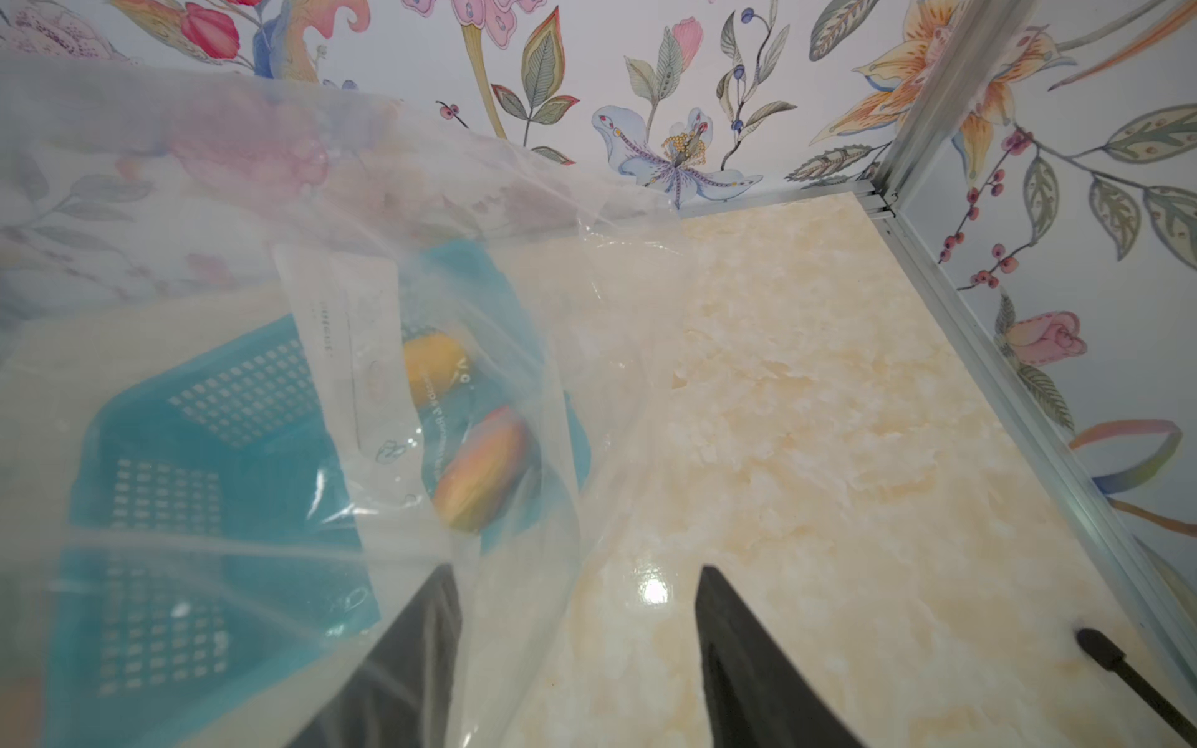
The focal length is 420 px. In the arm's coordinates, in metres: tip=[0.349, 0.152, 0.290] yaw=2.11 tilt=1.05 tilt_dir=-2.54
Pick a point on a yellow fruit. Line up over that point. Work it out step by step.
Yellow fruit: at (480, 476)
Where the gripper would land: (624, 640)
Error right in the image ≈ -0.113 m
Error up in the image ≈ 0.105 m
Image right, in the arm's axes = (cos(yaw), sin(yaw)) = (cos(2.11), sin(2.11)) = (-0.513, 0.858)
Image up, in the arm's axes = (-sin(yaw), cos(yaw)) = (-0.858, -0.513)
Move = error right × image right + error up × image up = -0.113 × (-0.513, 0.858) + 0.105 × (-0.858, -0.513) = (-0.032, -0.151) m
Target = tip + move = (0.349, 0.152) + (-0.032, -0.151) = (0.317, 0.001) m
Length of the move = √((-0.032)² + (-0.151)²) = 0.154 m
Lined up already (within 0.02 m)? 0.154 ≥ 0.02, so no
